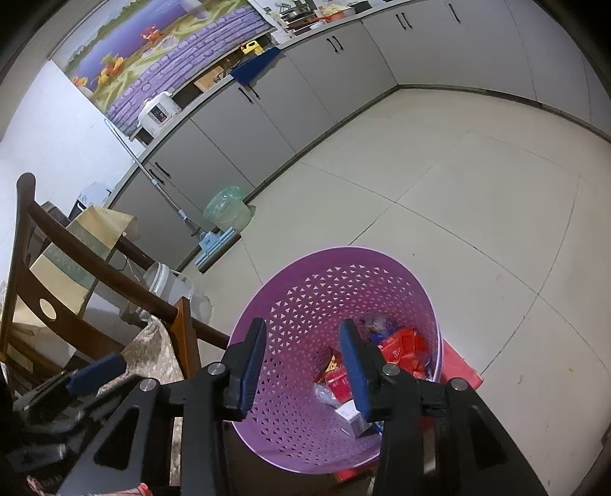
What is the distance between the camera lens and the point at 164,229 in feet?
4.441

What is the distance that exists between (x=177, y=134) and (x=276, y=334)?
53.87 inches

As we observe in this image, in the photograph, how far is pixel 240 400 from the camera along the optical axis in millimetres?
64

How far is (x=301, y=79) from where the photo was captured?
1.193 metres

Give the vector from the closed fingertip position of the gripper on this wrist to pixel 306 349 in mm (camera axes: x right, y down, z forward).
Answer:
(6, 88, 194)

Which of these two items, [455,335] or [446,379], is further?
[455,335]

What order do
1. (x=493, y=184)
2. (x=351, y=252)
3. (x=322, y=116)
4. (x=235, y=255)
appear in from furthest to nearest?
(x=322, y=116) > (x=235, y=255) > (x=493, y=184) > (x=351, y=252)

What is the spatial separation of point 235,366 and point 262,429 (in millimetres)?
168

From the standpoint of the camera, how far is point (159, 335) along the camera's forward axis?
13.31 inches

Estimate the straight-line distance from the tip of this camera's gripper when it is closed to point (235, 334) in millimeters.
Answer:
144

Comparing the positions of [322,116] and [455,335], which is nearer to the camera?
[455,335]

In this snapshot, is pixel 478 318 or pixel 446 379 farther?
pixel 478 318

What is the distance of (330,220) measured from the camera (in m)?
0.952

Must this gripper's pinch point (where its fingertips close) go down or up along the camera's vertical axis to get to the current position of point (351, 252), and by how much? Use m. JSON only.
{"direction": "up", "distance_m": 0.047}

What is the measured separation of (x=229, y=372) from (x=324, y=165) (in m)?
1.337

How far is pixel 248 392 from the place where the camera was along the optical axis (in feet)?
0.237

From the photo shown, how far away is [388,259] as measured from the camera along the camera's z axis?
195 mm

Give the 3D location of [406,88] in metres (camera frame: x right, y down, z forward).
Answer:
(0.871, -1.448, 1.395)

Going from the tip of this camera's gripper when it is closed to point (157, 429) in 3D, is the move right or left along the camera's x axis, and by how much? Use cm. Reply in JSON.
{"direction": "left", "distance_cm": 4.5}

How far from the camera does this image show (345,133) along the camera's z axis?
1376mm

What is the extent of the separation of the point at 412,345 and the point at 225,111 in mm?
1470

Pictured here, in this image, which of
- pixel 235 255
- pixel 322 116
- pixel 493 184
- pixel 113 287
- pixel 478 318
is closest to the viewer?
pixel 113 287

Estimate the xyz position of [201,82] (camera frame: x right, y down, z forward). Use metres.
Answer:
(-0.786, -1.434, 1.327)

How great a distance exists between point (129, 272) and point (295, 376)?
1524 millimetres

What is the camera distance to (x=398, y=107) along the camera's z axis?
49.29 inches

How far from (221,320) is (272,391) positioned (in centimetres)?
80.5

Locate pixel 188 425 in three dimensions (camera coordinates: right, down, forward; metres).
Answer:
(-0.032, 0.046, 0.050)
